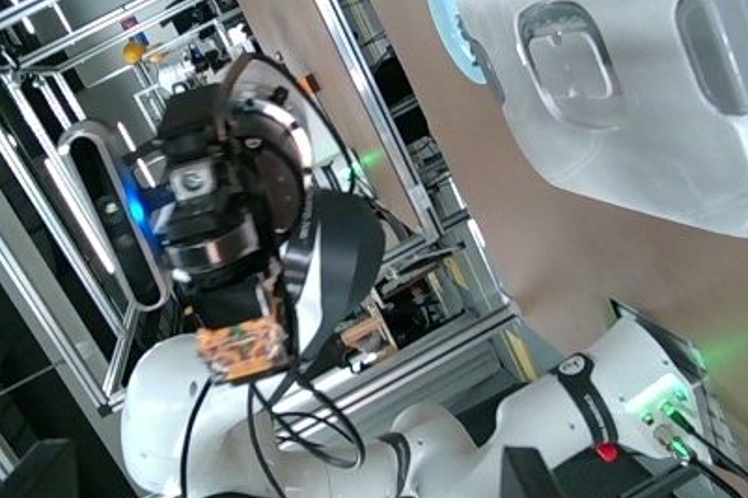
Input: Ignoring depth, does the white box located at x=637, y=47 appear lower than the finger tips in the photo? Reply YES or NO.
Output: NO
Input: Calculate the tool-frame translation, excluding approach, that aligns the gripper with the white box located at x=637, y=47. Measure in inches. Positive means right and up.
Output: [7.3, 4.6]
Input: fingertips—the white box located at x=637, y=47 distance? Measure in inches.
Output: 13.6
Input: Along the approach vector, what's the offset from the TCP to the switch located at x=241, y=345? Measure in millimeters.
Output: 329
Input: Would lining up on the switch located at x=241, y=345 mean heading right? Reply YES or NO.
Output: NO
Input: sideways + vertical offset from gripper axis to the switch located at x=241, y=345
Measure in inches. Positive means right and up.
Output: [-2.2, -3.2]
